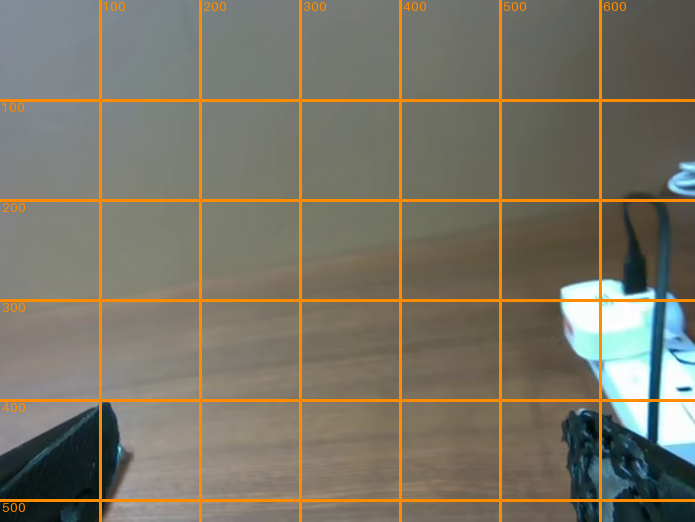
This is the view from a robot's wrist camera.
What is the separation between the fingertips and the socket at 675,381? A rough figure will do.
28 cm
